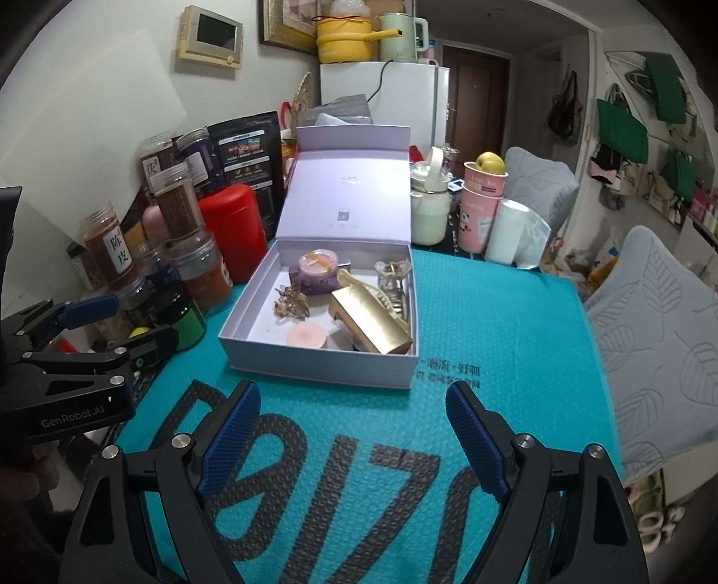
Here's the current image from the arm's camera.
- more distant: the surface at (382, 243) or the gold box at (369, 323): surface at (382, 243)
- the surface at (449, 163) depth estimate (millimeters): 792
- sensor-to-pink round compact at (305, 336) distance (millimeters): 330
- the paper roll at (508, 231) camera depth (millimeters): 446
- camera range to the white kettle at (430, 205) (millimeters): 472
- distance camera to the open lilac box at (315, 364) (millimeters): 290
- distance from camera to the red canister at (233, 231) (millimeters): 390
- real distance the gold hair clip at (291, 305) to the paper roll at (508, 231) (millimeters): 406
